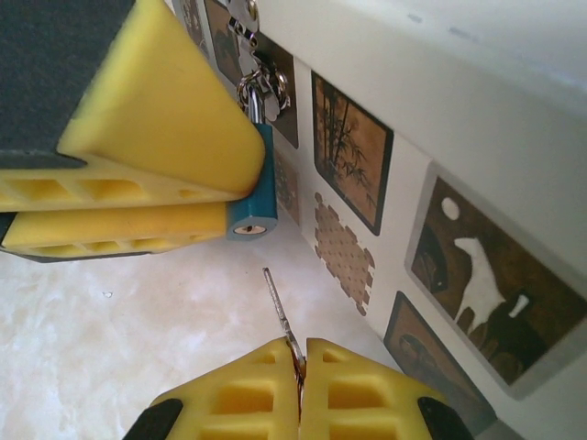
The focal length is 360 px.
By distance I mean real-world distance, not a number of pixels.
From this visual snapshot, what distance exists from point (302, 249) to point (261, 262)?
2.2 centimetres

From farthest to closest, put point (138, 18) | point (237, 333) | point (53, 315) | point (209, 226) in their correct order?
point (53, 315)
point (237, 333)
point (209, 226)
point (138, 18)

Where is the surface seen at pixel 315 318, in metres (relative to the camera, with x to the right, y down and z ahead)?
(0.010, 0.042, 0.161)

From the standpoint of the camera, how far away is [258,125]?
89mm

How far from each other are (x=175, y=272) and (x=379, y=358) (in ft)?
0.388

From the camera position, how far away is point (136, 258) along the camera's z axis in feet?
0.710

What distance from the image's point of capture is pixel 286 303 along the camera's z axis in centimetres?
16.9

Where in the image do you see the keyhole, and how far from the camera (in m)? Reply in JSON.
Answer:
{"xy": [249, 229], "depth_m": 0.093}

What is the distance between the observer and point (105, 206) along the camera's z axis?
0.074 m

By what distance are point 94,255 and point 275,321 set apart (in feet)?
0.281

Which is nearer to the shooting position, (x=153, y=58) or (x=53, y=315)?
(x=153, y=58)

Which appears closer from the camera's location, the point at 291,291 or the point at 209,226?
the point at 209,226

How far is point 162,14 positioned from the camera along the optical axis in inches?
2.49

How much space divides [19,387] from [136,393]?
0.250ft

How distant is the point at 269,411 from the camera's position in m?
0.070

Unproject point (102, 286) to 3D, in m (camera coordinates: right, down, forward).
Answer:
(-0.113, 0.037, 0.212)

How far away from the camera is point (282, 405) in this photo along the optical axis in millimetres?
62

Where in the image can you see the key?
(280,312)

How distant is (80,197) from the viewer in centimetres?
6.8
